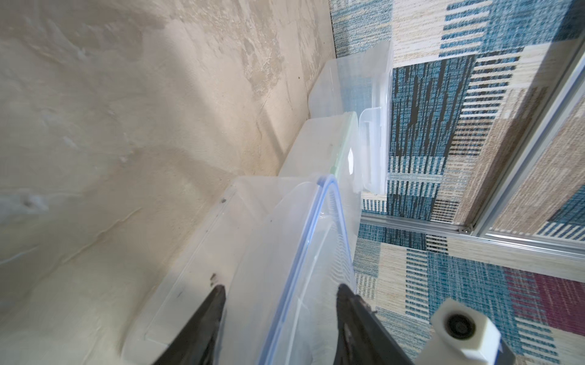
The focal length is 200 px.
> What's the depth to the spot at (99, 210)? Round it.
around 10 centimeters
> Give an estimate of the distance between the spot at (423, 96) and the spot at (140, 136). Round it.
around 55 centimeters
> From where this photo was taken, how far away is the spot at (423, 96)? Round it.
around 47 centimeters
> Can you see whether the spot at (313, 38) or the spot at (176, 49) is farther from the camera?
the spot at (313, 38)
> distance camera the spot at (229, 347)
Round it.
around 7 centimeters
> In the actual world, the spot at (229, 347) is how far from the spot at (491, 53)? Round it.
around 57 centimeters
